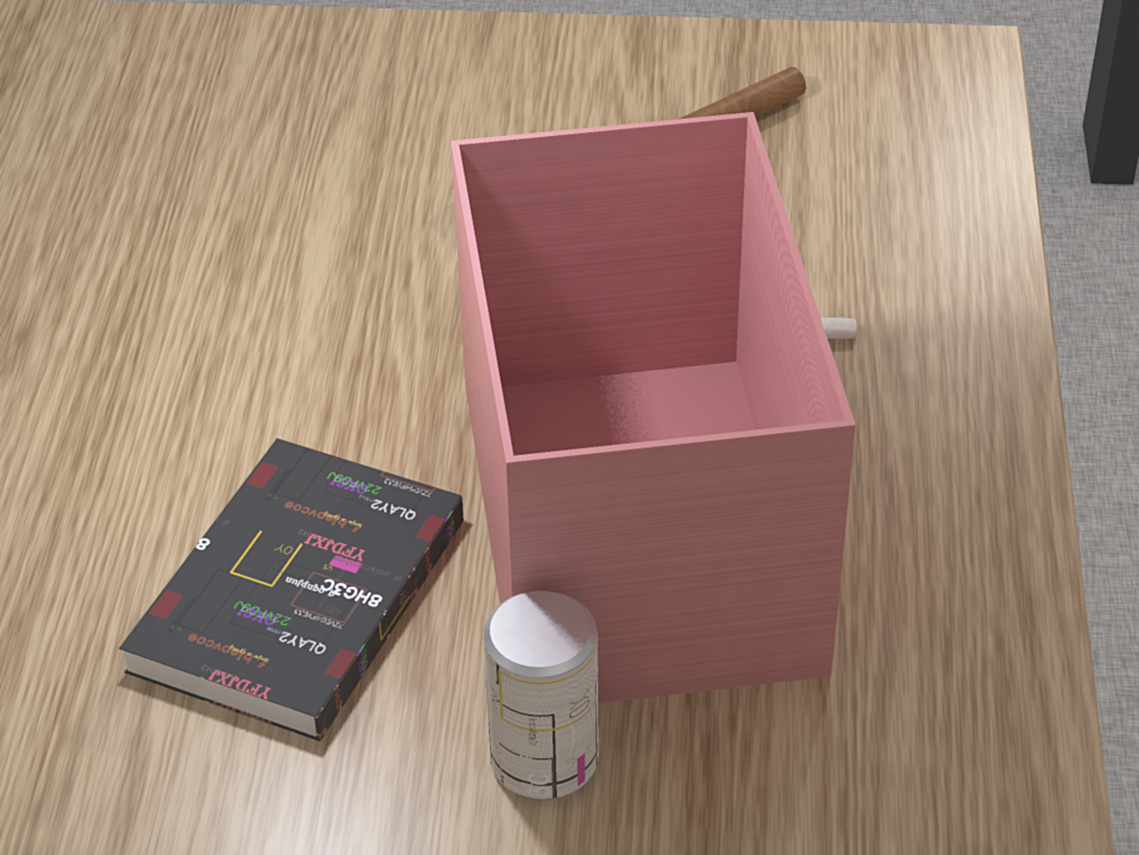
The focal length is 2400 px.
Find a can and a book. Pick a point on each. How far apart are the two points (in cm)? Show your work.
Can: pixel (542, 693), depth: about 137.6 cm
Book: pixel (294, 588), depth: about 154.3 cm
Difference across the image: about 16.9 cm
Depth difference = 154.3 - 137.6 = 16.7 cm
Total distance = sqrt(difference across the image^2 + depth difference^2) = sqrt(16.9^2 + 16.7^2) = 23.8 cm
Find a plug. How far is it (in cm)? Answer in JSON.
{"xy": [839, 328], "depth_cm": 174.0}
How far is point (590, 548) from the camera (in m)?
1.404
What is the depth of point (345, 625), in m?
1.520
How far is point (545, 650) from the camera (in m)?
1.374
